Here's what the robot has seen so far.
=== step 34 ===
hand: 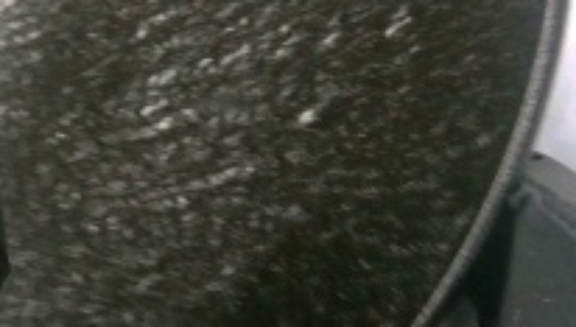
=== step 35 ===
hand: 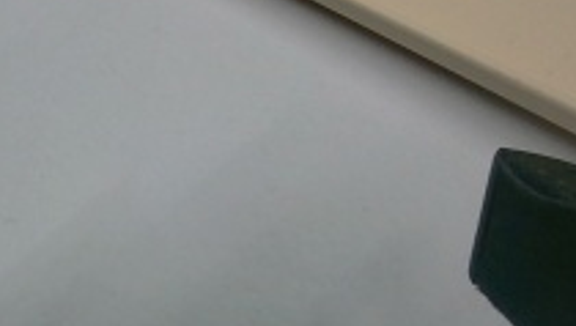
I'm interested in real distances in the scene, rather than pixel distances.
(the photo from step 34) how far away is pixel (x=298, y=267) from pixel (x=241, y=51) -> 5.2 cm
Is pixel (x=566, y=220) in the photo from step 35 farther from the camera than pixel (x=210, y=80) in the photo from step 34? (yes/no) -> no
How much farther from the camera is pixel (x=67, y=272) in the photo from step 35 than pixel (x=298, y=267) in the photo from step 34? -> 3.7 cm
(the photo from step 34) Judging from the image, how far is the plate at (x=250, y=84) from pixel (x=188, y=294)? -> 4.5 cm
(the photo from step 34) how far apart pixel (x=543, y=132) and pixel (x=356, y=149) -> 2.9 cm
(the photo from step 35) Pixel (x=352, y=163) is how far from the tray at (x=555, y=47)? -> 7.0 cm
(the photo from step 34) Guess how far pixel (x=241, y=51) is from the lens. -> 13.2 cm
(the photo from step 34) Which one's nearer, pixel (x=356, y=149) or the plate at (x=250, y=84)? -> pixel (x=356, y=149)
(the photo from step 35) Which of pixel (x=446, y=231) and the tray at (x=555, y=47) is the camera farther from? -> the tray at (x=555, y=47)
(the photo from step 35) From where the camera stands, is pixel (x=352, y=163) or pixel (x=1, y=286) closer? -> pixel (x=1, y=286)
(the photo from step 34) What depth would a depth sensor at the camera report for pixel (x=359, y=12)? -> 11.3 cm
